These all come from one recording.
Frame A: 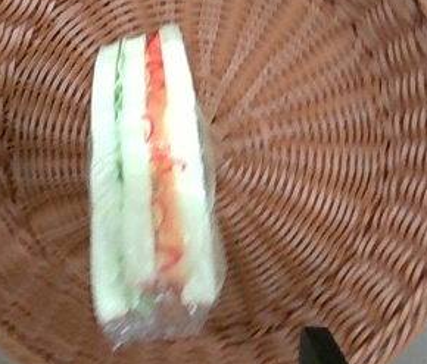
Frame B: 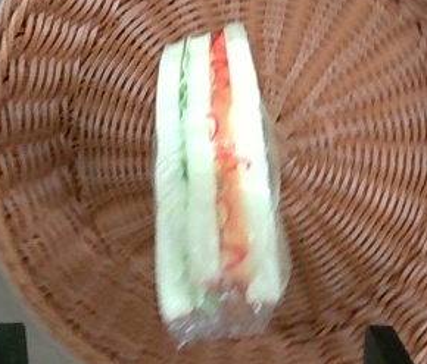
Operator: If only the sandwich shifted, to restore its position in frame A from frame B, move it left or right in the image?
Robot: left
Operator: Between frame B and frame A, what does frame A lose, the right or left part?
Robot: left
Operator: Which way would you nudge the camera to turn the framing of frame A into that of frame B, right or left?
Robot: left
